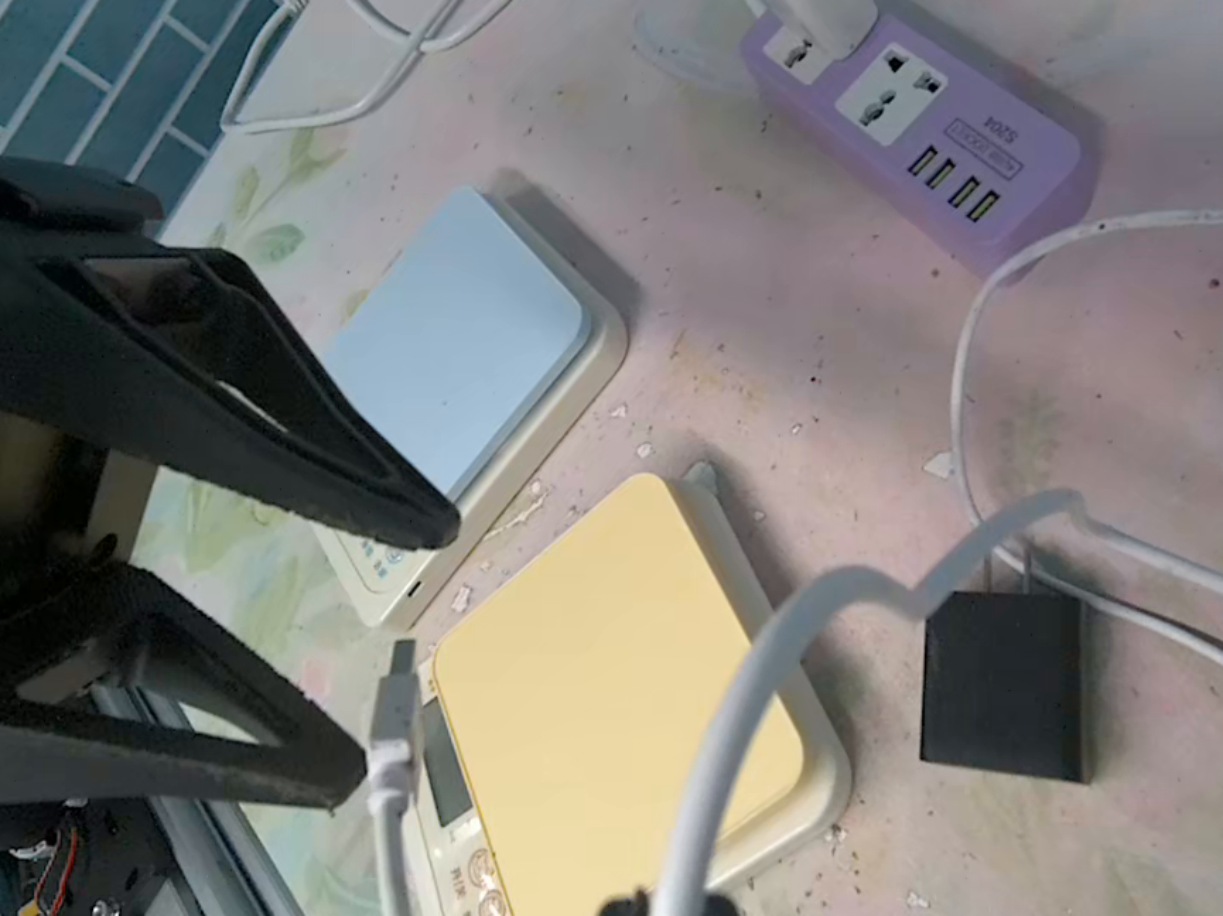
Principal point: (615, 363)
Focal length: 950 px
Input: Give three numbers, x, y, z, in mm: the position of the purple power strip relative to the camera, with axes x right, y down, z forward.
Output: (126, -76, 350)
